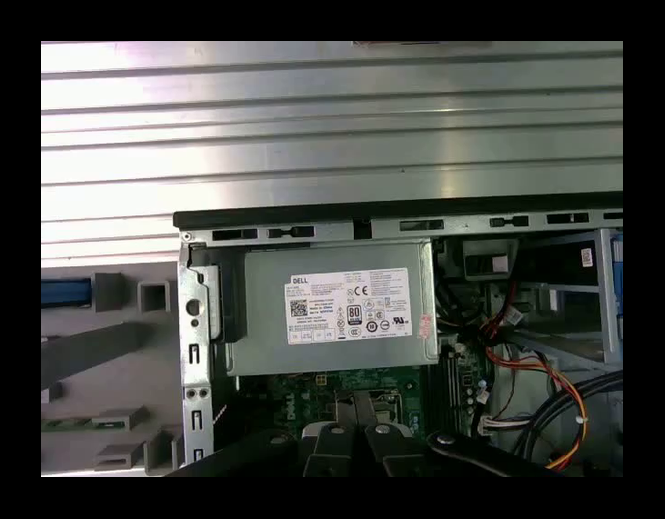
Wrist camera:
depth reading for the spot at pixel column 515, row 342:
32.8 cm.
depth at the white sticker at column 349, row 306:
22.3 cm.
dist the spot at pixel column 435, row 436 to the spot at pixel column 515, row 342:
26.0 cm.
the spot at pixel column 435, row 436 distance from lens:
10.8 cm.
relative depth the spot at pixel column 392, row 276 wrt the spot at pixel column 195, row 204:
-15.6 cm.
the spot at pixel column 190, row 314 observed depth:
20.6 cm.
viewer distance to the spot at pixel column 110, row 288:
35.3 cm.
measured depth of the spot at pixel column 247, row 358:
22.0 cm.
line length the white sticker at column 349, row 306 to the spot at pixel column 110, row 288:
26.5 cm.
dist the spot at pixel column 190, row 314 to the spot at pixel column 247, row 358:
4.4 cm.
